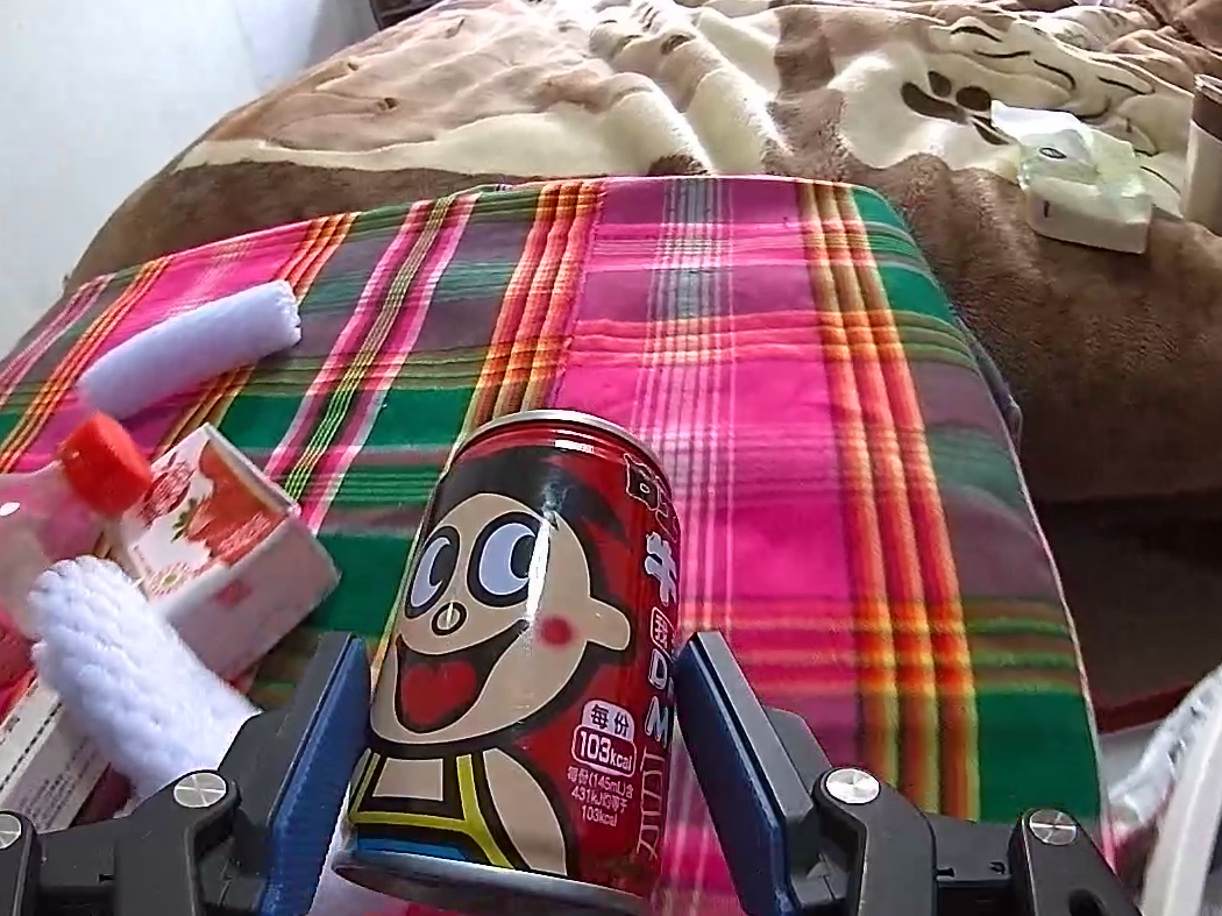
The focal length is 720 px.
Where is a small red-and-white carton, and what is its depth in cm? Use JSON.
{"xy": [218, 548], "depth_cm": 18.6}
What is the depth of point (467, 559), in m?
0.112
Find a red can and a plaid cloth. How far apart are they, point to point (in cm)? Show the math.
Red can: pixel (509, 790), depth ≈ 8.7 cm
Plaid cloth: pixel (774, 333), depth ≈ 24.4 cm
Gap in the image plane ≈ 13.2 cm
Depth gap = 24.4 - 8.7 = 15.7 cm
Total distance = √(gap in the image plane² + depth gap²) = √(13.2² + 15.7²) = 20.5 cm
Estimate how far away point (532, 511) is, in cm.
11.6
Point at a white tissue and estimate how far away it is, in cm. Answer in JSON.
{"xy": [243, 328], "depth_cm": 29.4}
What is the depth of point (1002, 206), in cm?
38.7
